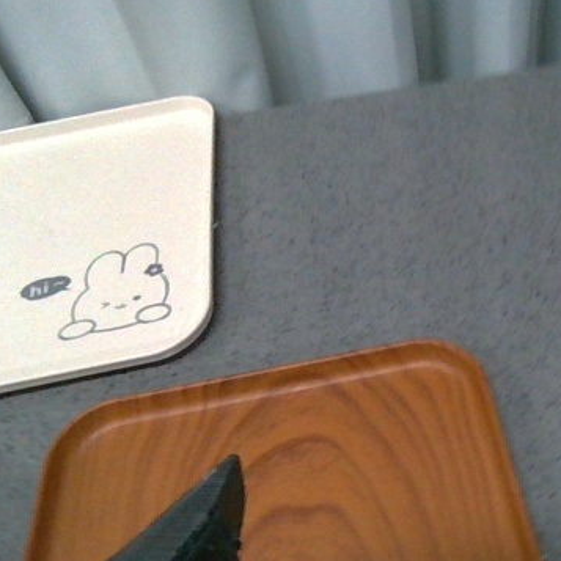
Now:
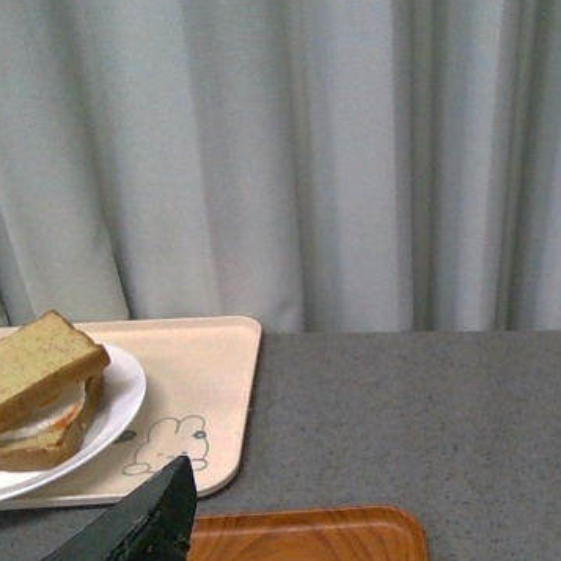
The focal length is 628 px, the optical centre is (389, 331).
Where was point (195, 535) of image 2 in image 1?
[171, 415]
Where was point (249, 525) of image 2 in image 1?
[239, 391]
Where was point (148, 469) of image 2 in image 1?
[93, 326]
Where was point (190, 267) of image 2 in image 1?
[94, 32]
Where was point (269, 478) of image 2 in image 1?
[257, 317]
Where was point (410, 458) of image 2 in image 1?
[445, 262]
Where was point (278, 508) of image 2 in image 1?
[276, 358]
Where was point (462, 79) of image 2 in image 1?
out of view
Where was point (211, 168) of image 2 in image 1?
out of view
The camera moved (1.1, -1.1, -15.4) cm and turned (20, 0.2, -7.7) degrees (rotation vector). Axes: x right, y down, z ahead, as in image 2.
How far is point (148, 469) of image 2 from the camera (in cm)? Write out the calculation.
In image 1: (93, 326)
Lens distortion: small
With the camera's turn undone = (93, 326) rotated by (-20, -0.2, 7.7) degrees = (64, 510)
Shift in x = 64 − 148 = -84 px
Pixels from centre = 64 − 389 = -325 px
Depth = (focal length × move right − pixels from centre × move ahead) ÷ shift = (628 × 1.1 − (-325) × (-15.4)) ÷ (-84) = (690.8 − 5005) ÷ (-84) = -4314.2 ÷ (-84) = 51.4 cm
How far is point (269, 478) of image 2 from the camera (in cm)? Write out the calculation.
In image 1: (257, 317)
Lens distortion: small
With the camera's turn undone = (257, 317) rotated by (-20, -0.2, 7.7) degrees = (236, 524)
Shift in y = 524 − 478 = 46 px
Pixels from centre = 524 − 331 = 193 px
Depth = (focal length × move down − pixels from centre × move ahead) ÷ shift = (628 × (-1.1) − 193 × (-15.4)) ÷ 46 = (-690.8 − (-2972.2)) ÷ 46 = 2281.4 ÷ 46 = 49.6 cm
